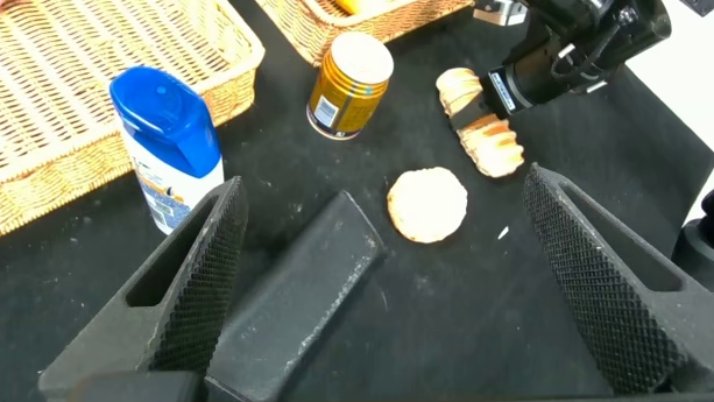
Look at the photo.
(1) which one is more distant the point at (631, 358) or the black case seen at (299, 297)
[A] the point at (631, 358)
[B] the black case seen at (299, 297)
Solution: [B]
(2) which one is more distant the point at (454, 314) or the point at (214, 170)
[A] the point at (214, 170)
[B] the point at (454, 314)
Solution: [B]
(3) which one is more distant the point at (588, 258) or the point at (303, 173)
[A] the point at (588, 258)
[B] the point at (303, 173)
Solution: [B]
(4) which one is more distant the point at (97, 374) or the point at (141, 160)
[A] the point at (97, 374)
[B] the point at (141, 160)
Solution: [B]
